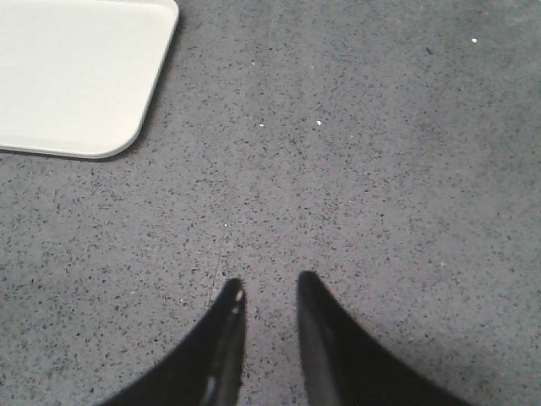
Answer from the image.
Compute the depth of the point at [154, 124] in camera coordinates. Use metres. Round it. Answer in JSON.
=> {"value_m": 0.37}
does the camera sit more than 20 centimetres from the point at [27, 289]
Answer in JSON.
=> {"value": true}
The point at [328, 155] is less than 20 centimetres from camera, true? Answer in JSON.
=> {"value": false}
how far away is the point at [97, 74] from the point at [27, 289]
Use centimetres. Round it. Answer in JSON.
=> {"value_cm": 21}
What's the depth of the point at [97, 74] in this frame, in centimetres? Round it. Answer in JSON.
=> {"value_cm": 41}
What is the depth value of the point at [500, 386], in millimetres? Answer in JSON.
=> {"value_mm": 264}
